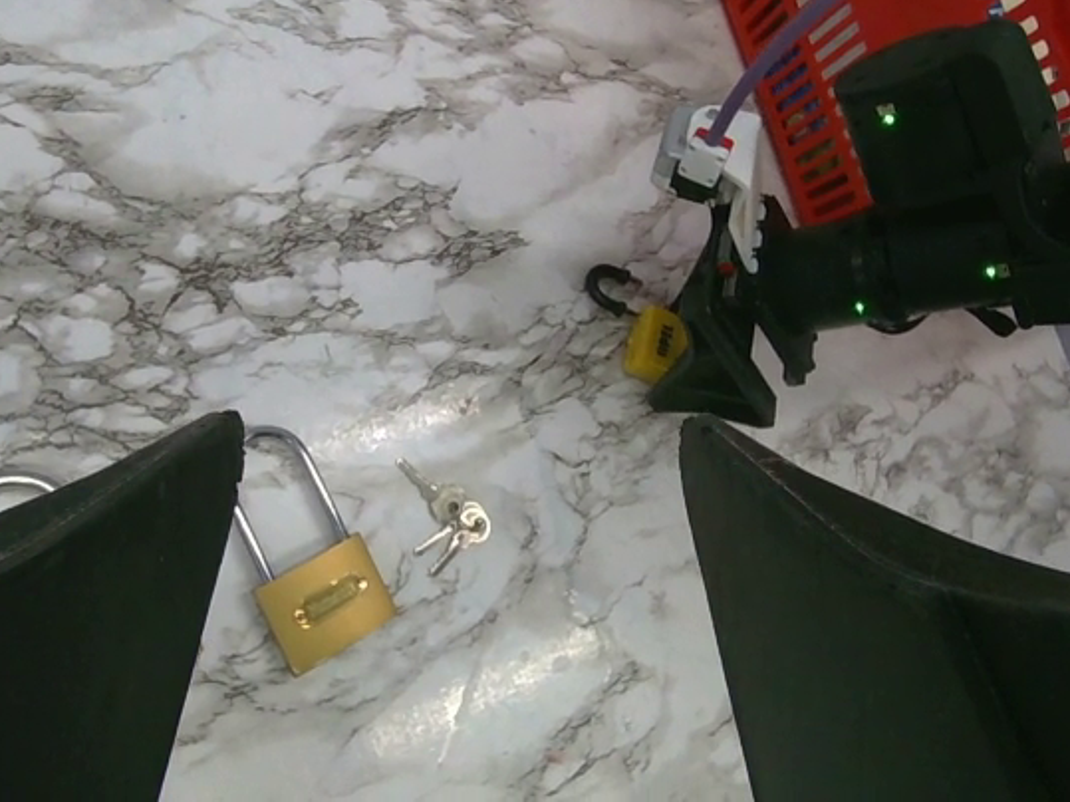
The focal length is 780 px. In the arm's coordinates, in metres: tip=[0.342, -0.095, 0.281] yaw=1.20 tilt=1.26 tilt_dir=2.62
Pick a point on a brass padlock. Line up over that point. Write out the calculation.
Brass padlock: pixel (330, 602)
Spot straight below the gripper: (246, 545)
Gap right in the image ≈ 0.040 m
Gap up in the image ≈ -0.025 m
Image right, in the arm's axes = (cos(yaw), sin(yaw)) = (cos(1.20), sin(1.20)) = (0.362, 0.932)
Image up, in the arm's axes = (-sin(yaw), cos(yaw)) = (-0.932, 0.362)
Move = gap right × image right + gap up × image up = 0.040 × (0.362, 0.932) + (-0.025) × (-0.932, 0.362) = (0.038, 0.028) m
Target = tip + move = (0.342, -0.095) + (0.038, 0.028) = (0.380, -0.067) m
Length of the move = √(0.038² + 0.028²) = 0.047 m
Lined up already (within 0.02 m)? 0.047 ≥ 0.02, so no
